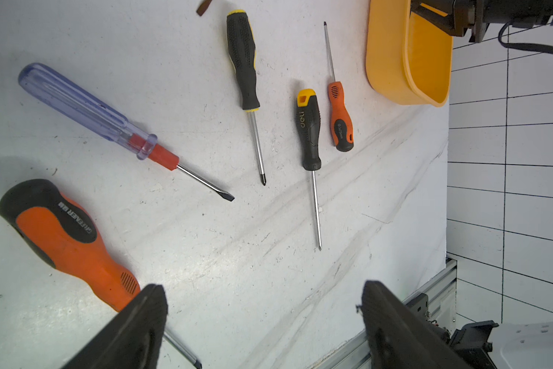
If something is placed just right of the slim orange-and-black screwdriver at [342, 127] in the picture, is it on the side of the slim orange-and-black screwdriver at [342, 127] that faces the orange screwdriver at [50, 221]?
(A) yes
(B) no
-> B
A crop window is centered on the orange screwdriver at [50, 221]. To re-center it on the slim orange-and-black screwdriver at [342, 127], which way should it slide, right or left?
(A) right
(B) left
-> A
